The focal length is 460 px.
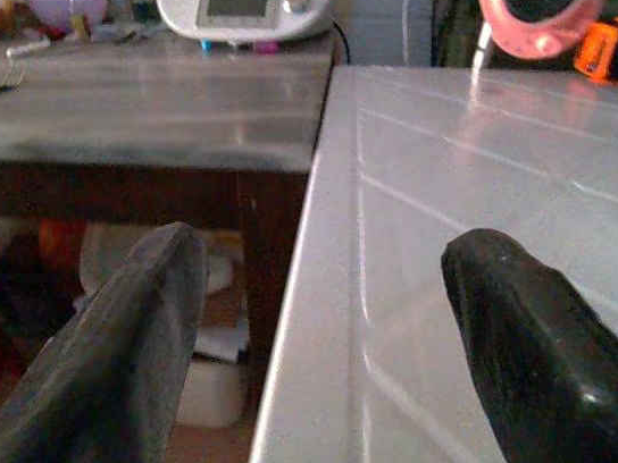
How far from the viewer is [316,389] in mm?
150

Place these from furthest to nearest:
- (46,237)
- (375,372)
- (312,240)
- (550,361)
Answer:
(46,237)
(312,240)
(375,372)
(550,361)

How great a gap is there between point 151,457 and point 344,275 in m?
0.141

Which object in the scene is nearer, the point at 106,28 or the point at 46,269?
the point at 106,28

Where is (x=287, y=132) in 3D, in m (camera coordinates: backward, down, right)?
(-0.372, -0.081, -0.017)

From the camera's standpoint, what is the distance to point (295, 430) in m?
0.136

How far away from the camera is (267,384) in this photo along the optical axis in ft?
0.505

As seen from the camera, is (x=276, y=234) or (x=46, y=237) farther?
(x=46, y=237)

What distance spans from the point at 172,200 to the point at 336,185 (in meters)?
0.168

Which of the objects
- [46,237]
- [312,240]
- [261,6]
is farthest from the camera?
[46,237]

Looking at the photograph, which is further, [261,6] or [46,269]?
[46,269]

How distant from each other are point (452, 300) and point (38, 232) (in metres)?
1.140

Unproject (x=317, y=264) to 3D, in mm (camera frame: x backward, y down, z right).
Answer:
(-212, 15, 4)

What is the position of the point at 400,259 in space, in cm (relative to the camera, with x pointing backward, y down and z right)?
(-21.7, 1.3, 4.3)

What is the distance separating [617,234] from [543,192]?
0.169ft

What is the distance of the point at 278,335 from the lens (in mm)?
174

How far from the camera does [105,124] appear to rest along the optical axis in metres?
0.387

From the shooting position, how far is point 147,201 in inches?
15.51

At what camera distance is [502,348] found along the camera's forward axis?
0.251 feet

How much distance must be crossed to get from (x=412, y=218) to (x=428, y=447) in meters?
0.139

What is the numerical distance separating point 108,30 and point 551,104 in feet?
2.314

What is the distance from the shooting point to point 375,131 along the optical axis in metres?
0.384

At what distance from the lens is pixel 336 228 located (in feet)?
0.790
